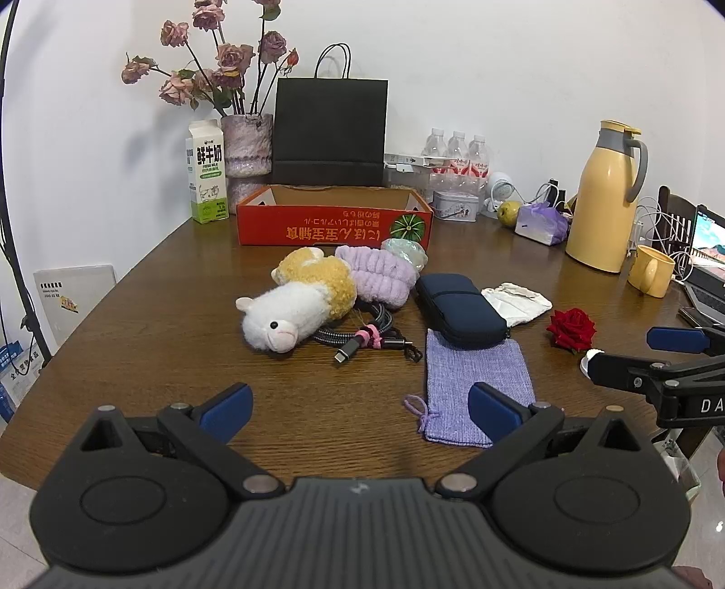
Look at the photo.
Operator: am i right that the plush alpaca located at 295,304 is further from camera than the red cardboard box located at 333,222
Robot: No.
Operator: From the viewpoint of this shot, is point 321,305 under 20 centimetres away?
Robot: No.
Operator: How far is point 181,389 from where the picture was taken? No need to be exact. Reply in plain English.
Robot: 25 centimetres or so.
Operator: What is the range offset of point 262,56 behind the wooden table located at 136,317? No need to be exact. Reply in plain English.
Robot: Approximately 20 centimetres.
